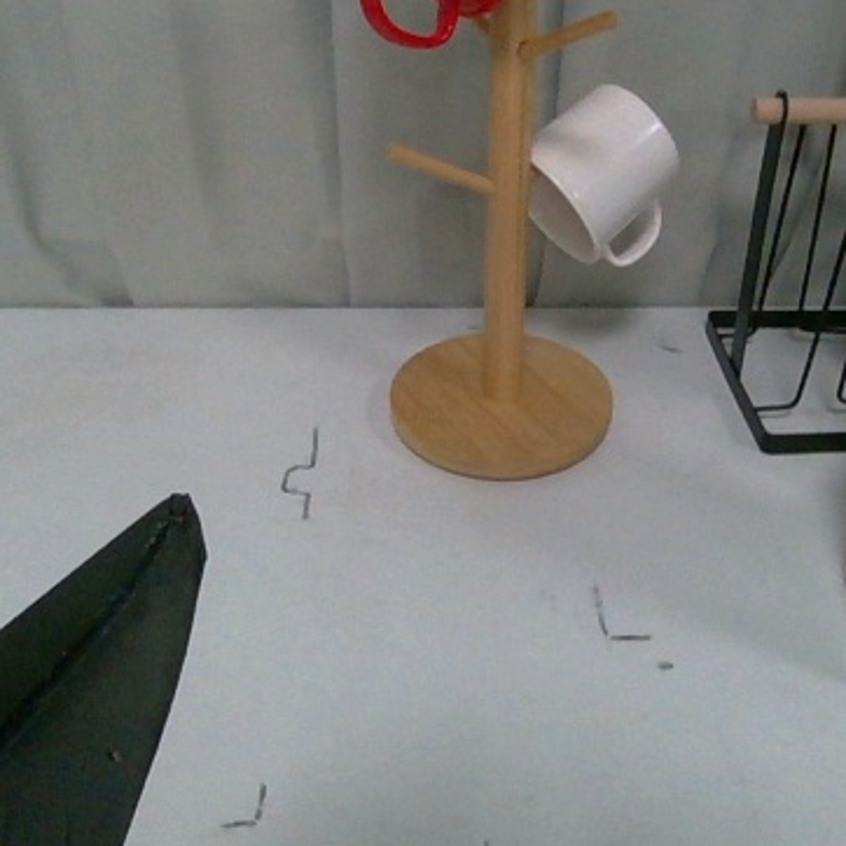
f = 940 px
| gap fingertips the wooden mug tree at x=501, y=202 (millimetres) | 365 |
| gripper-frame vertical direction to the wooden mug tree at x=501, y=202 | down |
